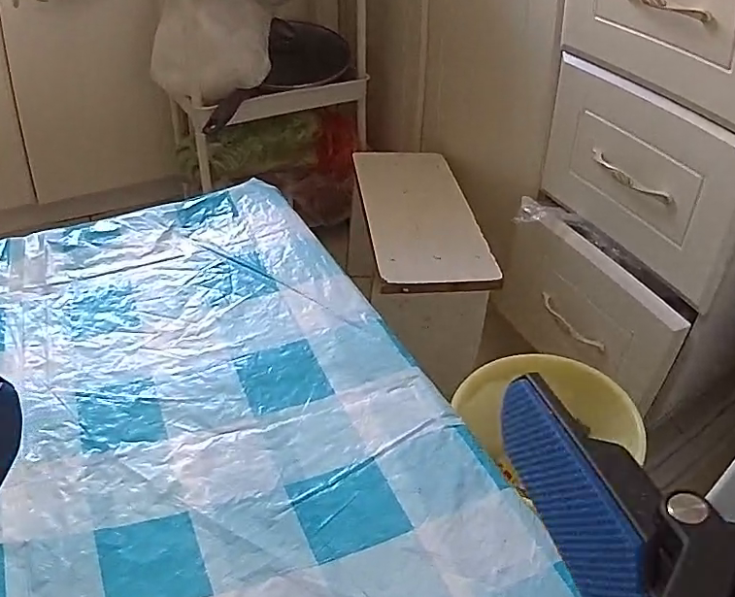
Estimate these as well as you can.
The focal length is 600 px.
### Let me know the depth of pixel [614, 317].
764 millimetres

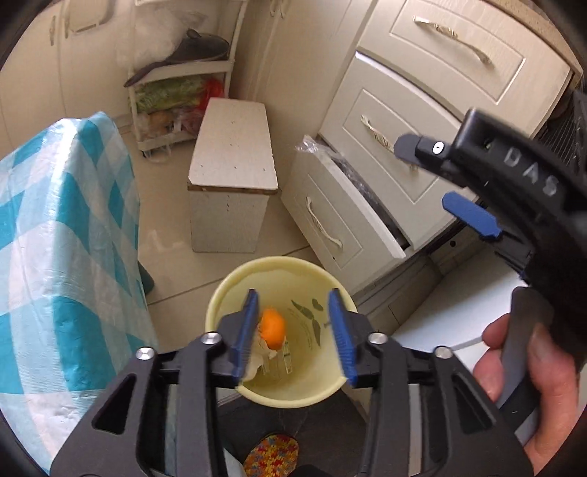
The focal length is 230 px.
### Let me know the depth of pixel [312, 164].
475 millimetres

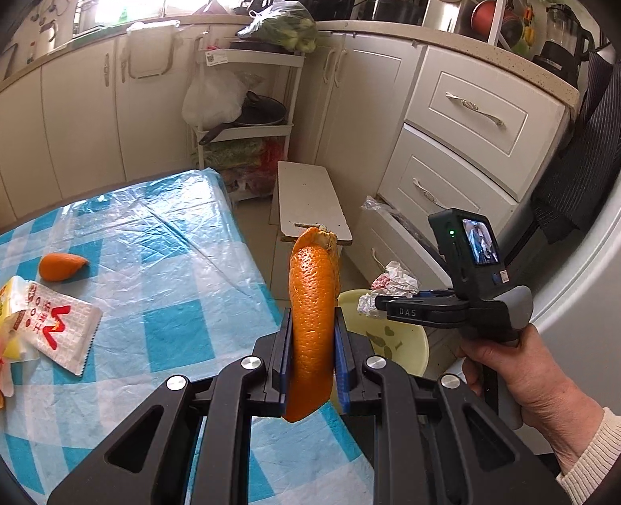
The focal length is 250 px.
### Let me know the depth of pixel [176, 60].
601 millimetres

